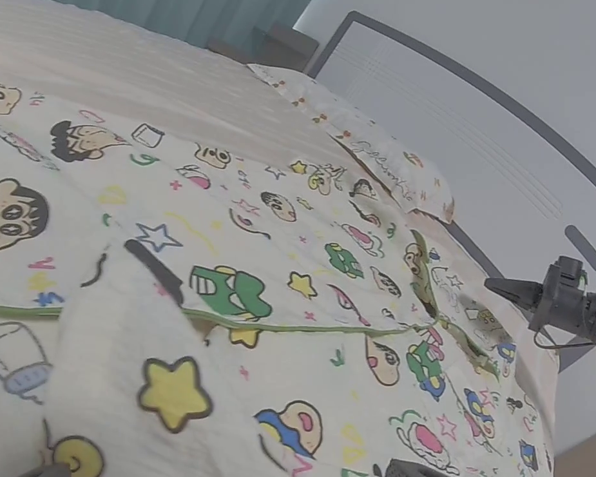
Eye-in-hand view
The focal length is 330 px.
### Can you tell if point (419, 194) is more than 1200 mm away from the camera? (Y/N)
N

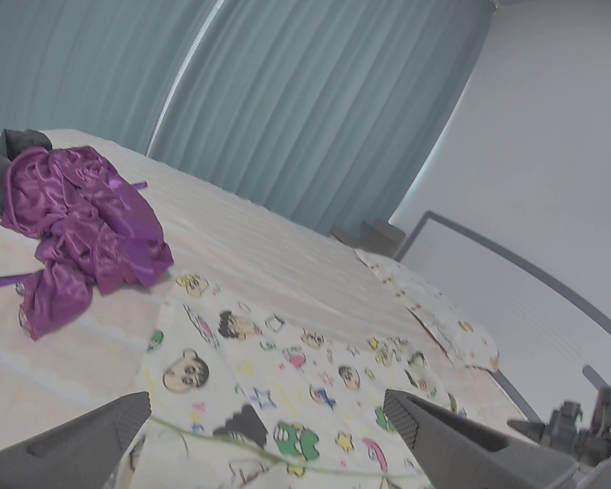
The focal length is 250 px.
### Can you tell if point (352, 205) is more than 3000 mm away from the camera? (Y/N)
N

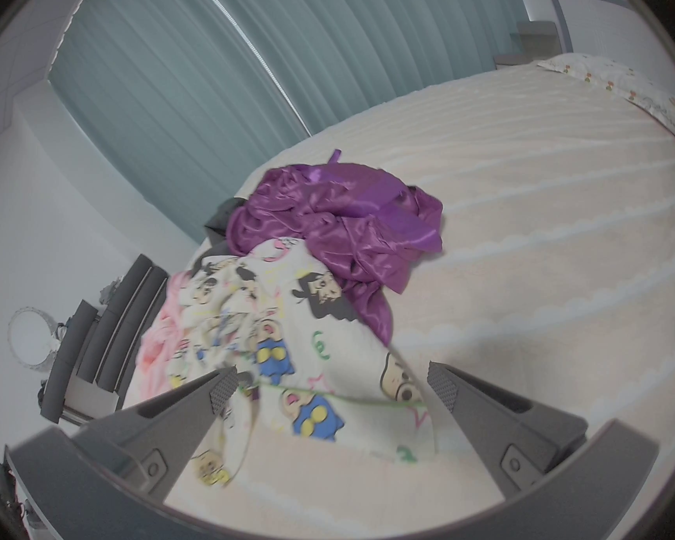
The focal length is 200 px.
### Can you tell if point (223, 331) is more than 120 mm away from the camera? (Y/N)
Y

